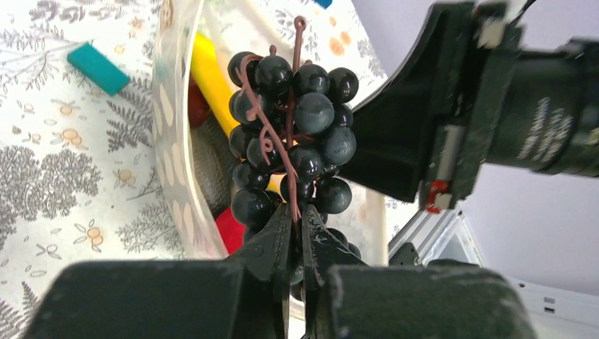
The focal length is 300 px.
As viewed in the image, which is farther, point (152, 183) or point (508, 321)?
point (152, 183)

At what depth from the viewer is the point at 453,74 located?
135 millimetres

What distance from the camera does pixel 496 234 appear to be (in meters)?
0.65

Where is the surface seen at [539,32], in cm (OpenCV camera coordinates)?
(37.0, -21.7, 46.6)

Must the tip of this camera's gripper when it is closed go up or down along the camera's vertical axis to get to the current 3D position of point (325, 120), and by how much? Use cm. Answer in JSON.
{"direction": "up", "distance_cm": 4.1}

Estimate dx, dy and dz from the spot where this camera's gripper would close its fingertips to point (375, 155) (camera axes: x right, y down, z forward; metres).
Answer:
(0.046, -0.029, 0.028)

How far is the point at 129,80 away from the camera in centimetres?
31.9

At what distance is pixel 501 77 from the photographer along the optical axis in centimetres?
12.0

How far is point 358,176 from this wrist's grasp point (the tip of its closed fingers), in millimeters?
56

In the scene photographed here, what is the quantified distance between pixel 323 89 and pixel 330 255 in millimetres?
81

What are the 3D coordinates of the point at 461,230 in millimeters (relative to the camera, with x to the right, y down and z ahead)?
(353, 127, 663)

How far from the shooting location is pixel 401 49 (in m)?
0.61

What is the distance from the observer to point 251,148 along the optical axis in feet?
0.45

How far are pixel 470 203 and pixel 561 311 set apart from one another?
0.38 meters

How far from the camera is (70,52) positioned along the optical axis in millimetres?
301

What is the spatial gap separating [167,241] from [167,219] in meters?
0.02

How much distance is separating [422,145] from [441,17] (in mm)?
59

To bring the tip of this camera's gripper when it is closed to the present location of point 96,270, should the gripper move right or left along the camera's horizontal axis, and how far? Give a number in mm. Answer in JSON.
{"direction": "left", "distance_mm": 21}

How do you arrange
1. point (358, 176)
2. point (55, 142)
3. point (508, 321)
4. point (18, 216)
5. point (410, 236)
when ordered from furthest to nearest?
point (410, 236) → point (55, 142) → point (18, 216) → point (358, 176) → point (508, 321)

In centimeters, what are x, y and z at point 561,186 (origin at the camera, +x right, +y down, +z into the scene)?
(46.2, 2.4, 53.1)

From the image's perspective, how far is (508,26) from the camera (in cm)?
11.1

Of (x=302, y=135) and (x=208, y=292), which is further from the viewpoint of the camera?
(x=302, y=135)

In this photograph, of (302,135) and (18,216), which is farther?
(18,216)

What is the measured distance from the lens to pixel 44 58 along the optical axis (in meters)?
0.29

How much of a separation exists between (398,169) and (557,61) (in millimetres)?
85

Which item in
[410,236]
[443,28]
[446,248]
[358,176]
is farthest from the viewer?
[446,248]

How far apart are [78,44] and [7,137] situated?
114 millimetres
